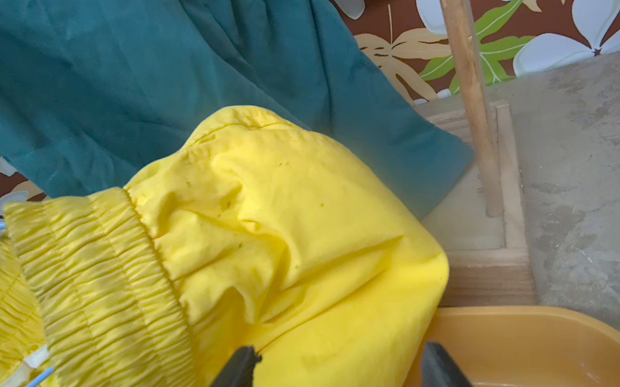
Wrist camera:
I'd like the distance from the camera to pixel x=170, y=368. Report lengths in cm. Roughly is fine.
14 cm
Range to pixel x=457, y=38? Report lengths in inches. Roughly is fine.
9 in
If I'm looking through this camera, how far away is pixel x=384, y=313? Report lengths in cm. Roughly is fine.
18 cm
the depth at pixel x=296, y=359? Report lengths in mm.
174 mm
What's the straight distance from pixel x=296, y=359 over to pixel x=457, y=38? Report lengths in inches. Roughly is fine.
9 in
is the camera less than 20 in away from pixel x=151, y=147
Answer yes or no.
yes
